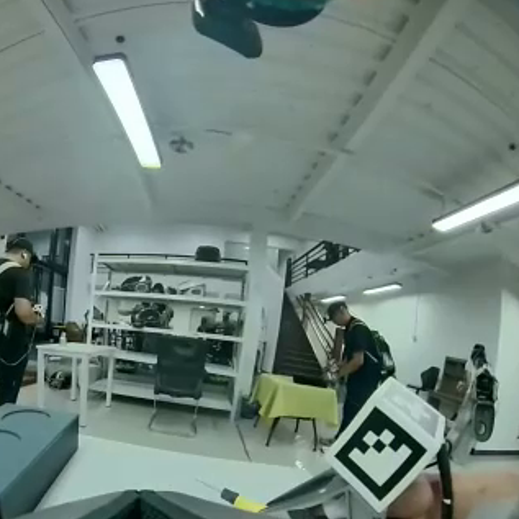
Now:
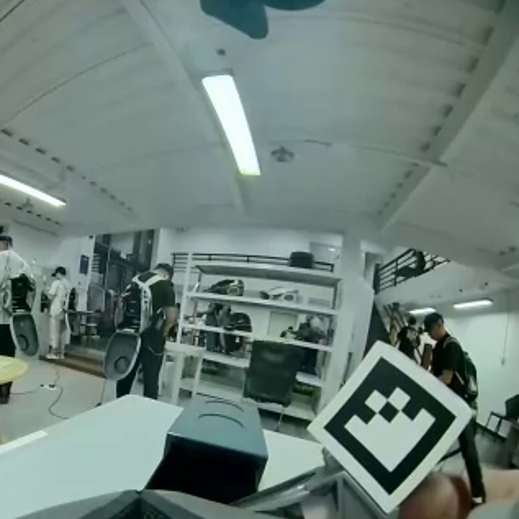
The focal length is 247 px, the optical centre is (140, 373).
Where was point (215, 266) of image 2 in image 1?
[125, 263]
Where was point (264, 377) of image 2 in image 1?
[174, 371]
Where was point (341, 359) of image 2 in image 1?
[252, 348]
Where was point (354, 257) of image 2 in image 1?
[262, 250]
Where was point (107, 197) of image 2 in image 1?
[12, 194]
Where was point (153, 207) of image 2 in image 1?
[59, 203]
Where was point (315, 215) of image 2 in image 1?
[222, 210]
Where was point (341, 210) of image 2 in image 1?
[248, 204]
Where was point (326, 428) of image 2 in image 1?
moved
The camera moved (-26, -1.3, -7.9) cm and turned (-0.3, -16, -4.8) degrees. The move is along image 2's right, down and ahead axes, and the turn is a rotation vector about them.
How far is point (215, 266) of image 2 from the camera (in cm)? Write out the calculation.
In image 1: (125, 263)
Lens distortion: too large to triangulate
Depth ≈ 301.6 cm
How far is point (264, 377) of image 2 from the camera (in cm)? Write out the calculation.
In image 1: (174, 371)
Lens distortion: too large to triangulate
Depth ≈ 231.5 cm
